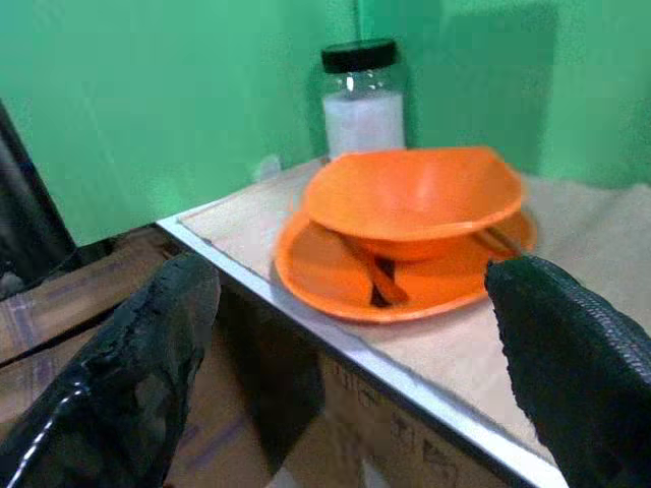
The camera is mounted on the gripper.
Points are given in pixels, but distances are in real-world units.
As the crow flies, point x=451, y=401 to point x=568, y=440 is 16.3 centimetres.
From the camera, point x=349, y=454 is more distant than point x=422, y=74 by 19.6 centimetres.
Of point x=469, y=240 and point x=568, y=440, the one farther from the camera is point x=469, y=240.
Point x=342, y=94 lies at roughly 50.8 centimetres from the camera.
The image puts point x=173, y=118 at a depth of 48.6 centimetres.
